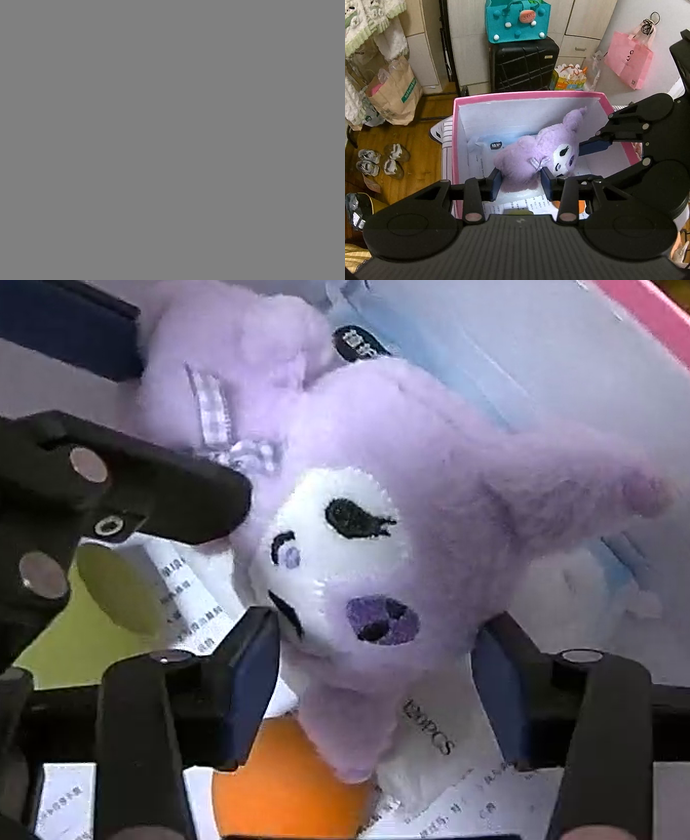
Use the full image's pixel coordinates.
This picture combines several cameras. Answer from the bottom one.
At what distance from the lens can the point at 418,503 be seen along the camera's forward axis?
0.460 feet

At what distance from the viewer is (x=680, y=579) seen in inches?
7.88

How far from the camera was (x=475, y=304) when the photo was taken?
0.199 metres

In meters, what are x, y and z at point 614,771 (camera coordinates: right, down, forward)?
(0.027, 0.022, 0.072)

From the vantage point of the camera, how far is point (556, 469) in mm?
137

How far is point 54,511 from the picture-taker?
106 mm

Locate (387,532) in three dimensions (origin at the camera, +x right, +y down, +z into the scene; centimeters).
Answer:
(0.8, -0.5, 14.3)

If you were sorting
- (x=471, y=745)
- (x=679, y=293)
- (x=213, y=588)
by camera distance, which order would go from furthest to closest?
1. (x=679, y=293)
2. (x=213, y=588)
3. (x=471, y=745)

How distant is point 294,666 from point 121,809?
0.099 meters

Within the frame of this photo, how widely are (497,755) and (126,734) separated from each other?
0.156 m

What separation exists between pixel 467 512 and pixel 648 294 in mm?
61

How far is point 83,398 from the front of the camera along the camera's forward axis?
0.233 meters

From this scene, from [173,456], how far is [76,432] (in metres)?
0.025

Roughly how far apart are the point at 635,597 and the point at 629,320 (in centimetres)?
9.5

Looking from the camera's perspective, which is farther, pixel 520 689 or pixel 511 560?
pixel 511 560

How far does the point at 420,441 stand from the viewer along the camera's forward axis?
5.53 inches

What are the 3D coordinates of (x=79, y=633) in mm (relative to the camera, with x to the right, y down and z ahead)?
(-76, 23, 212)

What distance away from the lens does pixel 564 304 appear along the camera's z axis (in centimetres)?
16.7

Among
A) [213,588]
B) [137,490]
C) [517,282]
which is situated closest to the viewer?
[137,490]

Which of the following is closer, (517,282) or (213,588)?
(517,282)

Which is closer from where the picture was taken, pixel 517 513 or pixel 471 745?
pixel 517 513

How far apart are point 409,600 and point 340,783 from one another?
0.068 meters

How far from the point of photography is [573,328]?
170 mm
